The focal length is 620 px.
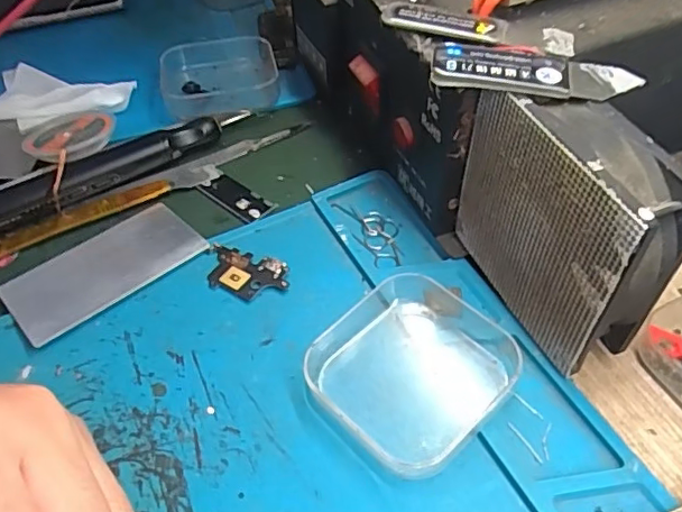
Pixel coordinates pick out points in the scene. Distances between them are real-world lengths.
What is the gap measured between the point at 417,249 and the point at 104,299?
0.439 feet

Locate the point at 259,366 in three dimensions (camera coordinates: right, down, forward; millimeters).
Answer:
(-31, 42, 240)

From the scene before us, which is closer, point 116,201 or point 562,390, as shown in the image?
point 562,390

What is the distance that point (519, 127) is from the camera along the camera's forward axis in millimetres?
201

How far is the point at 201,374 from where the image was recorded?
0.783ft

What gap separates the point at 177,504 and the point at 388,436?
74mm

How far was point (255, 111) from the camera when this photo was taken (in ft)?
1.13

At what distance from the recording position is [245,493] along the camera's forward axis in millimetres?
208

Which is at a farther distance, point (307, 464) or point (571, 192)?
point (307, 464)

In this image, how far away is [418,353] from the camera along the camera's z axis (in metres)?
0.24

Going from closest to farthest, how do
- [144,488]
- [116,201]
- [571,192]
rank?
[571,192]
[144,488]
[116,201]

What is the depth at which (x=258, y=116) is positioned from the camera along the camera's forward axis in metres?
0.35

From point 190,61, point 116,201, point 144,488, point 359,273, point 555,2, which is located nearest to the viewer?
point 144,488

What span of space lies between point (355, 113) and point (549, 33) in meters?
0.12

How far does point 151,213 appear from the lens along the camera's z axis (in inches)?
11.78

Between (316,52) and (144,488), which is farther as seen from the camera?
(316,52)

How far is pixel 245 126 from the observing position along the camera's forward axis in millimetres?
339

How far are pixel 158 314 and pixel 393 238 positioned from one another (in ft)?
0.35

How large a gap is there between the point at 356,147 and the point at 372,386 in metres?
0.14

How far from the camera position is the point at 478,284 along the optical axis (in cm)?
25.6

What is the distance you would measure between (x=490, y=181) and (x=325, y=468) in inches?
4.71

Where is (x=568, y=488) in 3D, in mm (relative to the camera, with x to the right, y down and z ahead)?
(74, 76, 201)

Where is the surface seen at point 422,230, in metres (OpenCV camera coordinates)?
(0.036, -0.011, 0.278)
